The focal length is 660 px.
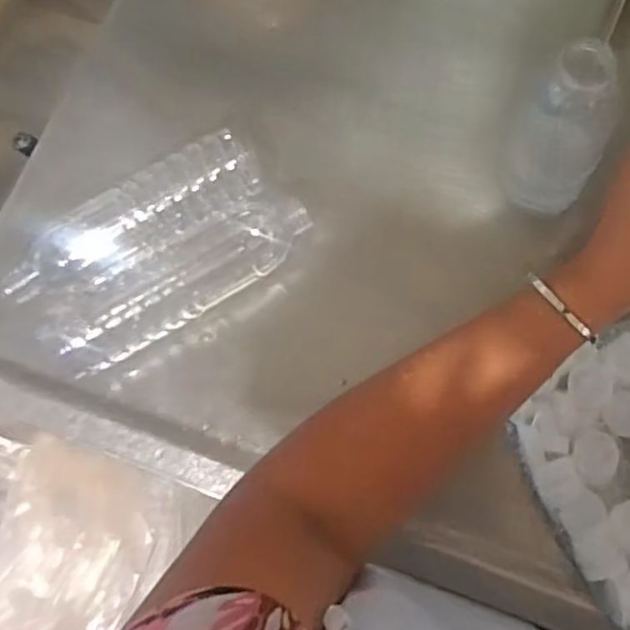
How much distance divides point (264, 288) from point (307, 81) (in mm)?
182

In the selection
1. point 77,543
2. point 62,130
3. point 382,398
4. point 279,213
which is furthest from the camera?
point 77,543

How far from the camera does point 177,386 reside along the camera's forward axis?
22.22 inches

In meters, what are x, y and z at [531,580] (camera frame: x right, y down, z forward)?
(0.156, 0.186, 0.481)

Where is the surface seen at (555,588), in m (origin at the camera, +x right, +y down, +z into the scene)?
(0.172, 0.190, 0.475)

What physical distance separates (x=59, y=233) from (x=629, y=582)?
0.480 meters

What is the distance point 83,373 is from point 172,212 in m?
0.134

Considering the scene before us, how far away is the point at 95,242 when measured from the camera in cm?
54.8

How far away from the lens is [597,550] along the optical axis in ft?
1.462

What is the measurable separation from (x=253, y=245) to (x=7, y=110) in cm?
88.9

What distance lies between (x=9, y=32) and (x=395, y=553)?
3.559ft

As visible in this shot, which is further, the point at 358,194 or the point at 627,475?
the point at 358,194

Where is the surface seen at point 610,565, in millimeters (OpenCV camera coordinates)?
(198, 165, 440)

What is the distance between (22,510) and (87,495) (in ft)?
0.227

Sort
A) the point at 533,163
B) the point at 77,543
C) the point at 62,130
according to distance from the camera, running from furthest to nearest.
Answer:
the point at 77,543, the point at 62,130, the point at 533,163

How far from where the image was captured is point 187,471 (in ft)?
1.755

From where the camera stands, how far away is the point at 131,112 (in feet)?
2.069

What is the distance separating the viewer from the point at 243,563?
0.335 m

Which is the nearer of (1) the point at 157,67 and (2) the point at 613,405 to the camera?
(2) the point at 613,405

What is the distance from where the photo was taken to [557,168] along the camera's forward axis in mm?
431

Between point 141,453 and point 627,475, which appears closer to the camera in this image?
point 627,475

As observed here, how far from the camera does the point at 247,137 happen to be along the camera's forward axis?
582 millimetres

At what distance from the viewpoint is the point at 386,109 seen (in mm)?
540
